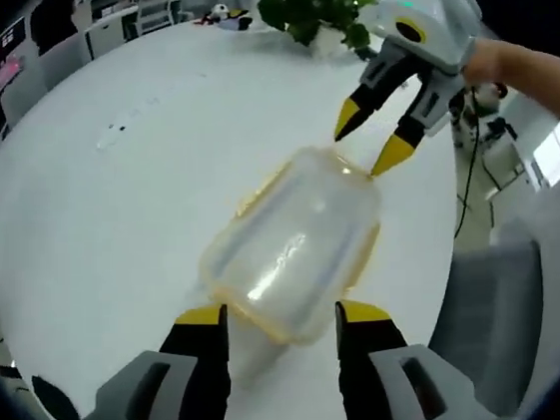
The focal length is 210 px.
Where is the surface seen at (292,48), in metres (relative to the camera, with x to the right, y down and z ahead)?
(0.039, -0.506, 0.523)

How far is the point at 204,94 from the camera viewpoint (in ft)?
1.103

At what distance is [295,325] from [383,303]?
11.6 cm

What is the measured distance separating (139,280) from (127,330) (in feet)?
0.202

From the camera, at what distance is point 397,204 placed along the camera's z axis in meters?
0.300

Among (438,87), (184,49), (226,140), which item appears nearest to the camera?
(438,87)

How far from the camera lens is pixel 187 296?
0.191 meters

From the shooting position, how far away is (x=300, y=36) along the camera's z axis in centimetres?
45.4

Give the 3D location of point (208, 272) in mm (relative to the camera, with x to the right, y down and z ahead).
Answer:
(-75, 66, 207)

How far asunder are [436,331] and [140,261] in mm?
440

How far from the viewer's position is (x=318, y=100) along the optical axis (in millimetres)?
386

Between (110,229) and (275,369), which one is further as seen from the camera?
(110,229)

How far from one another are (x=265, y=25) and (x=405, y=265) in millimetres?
931

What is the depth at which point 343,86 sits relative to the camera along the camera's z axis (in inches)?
17.62

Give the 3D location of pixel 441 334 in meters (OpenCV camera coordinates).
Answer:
(0.263, 0.207, 0.224)

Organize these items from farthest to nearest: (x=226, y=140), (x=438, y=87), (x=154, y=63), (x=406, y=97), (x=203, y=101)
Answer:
(x=406, y=97)
(x=154, y=63)
(x=203, y=101)
(x=226, y=140)
(x=438, y=87)

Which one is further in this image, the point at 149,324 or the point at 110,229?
the point at 110,229

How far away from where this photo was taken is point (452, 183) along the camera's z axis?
37.3 cm

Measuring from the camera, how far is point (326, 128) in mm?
346

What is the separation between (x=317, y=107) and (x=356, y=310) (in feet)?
1.239

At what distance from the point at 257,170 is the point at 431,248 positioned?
300 millimetres

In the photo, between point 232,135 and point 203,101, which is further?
point 203,101

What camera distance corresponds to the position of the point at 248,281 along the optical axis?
211mm
